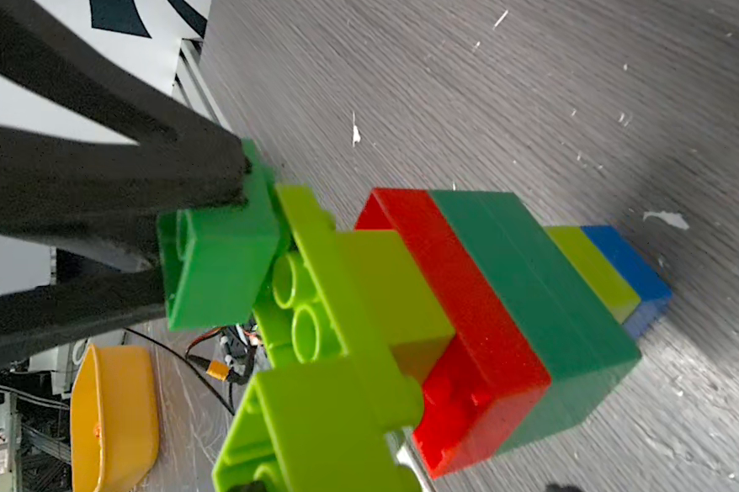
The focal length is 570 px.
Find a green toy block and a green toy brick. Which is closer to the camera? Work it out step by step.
Green toy block: pixel (223, 246), depth ≈ 12.2 cm
Green toy brick: pixel (324, 407), depth ≈ 9.7 cm
Depths: 9.7 < 12.2
Closer to the camera: green toy brick
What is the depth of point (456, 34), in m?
0.281
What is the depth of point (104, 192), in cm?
10.7
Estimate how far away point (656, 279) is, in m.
0.189
